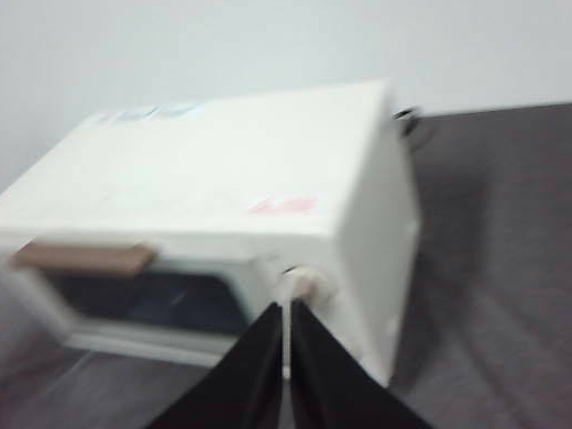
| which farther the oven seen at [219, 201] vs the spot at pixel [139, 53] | The spot at pixel [139, 53] |
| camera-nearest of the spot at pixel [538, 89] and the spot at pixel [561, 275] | The spot at pixel [561, 275] |
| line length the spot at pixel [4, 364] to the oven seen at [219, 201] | 41.7 centimetres |
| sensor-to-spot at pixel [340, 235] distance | 31.0 centimetres |
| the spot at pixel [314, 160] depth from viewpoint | 36.8 centimetres |
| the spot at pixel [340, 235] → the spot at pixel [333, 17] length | 48.8 centimetres |
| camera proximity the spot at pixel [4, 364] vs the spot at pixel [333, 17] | The spot at pixel [4, 364] |
